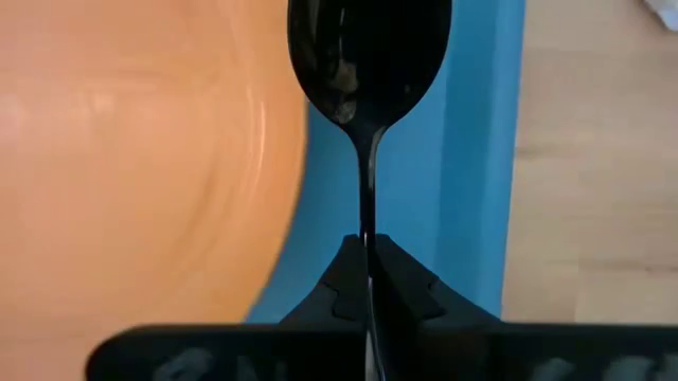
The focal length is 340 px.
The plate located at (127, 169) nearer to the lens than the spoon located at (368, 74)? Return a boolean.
False

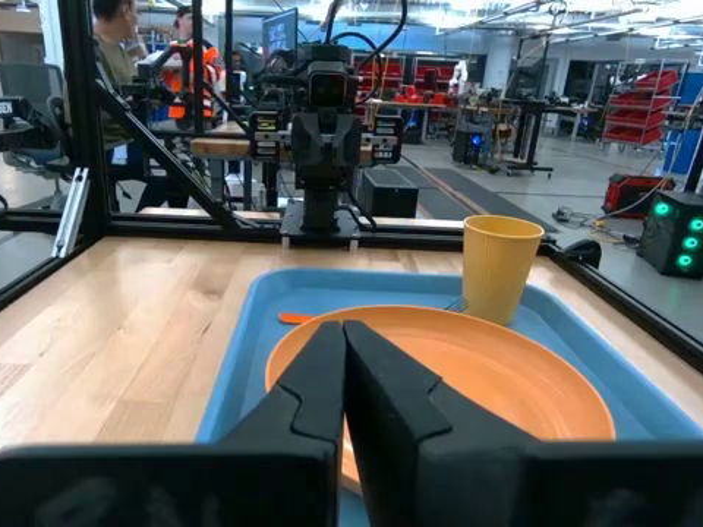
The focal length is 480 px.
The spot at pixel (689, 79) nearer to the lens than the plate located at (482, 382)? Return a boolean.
False

